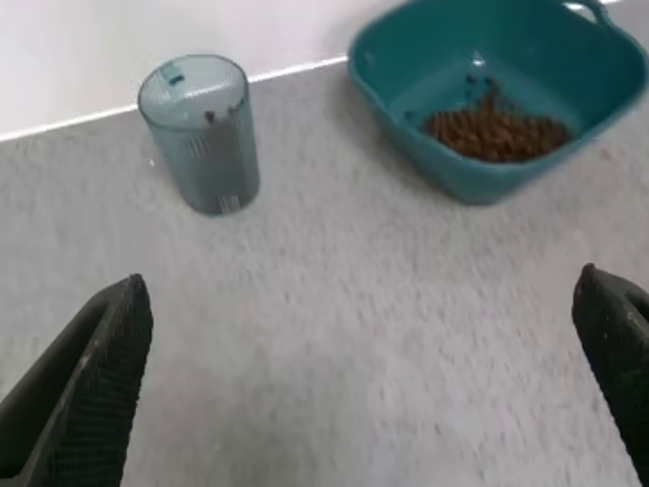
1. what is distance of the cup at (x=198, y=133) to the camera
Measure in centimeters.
About 40.8 cm from the camera.
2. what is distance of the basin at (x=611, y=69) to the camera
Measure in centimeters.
About 47.4 cm from the camera.
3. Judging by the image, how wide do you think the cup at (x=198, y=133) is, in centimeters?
Approximately 7.5 cm.
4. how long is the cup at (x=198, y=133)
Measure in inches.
Roughly 5.0 in.
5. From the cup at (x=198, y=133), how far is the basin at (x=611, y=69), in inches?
Roughly 13.6 in in a straight line.
